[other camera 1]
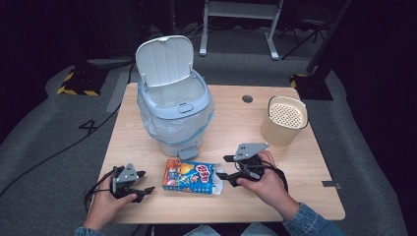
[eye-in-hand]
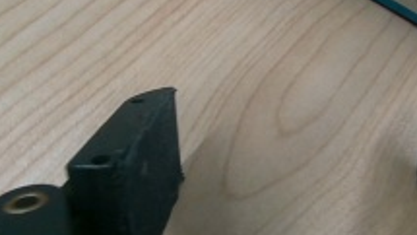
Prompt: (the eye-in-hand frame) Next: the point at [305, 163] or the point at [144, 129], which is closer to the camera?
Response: point at [144, 129]

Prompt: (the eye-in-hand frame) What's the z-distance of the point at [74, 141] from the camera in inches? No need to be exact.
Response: 5

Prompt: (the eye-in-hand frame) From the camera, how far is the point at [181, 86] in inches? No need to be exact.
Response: 5

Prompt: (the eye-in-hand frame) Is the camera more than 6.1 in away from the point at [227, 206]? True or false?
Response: false

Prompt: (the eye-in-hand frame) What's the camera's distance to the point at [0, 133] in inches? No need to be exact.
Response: 5

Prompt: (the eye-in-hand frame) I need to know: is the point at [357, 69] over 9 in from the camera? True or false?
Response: false

